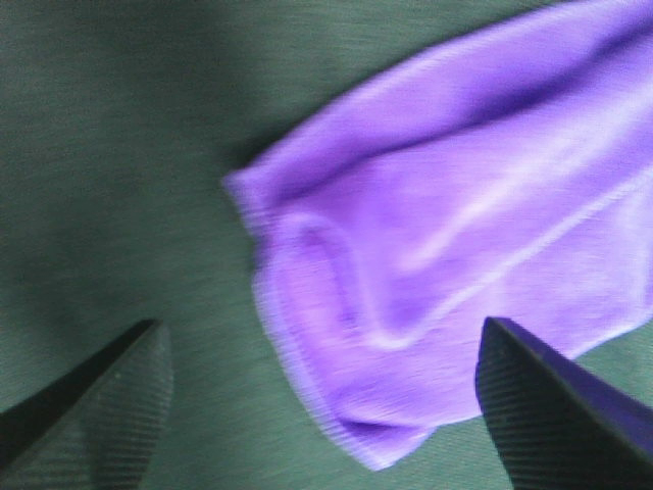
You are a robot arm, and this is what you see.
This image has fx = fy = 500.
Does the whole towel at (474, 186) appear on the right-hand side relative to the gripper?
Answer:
Yes
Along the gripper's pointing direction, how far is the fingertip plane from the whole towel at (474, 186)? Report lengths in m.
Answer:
About 0.096m.
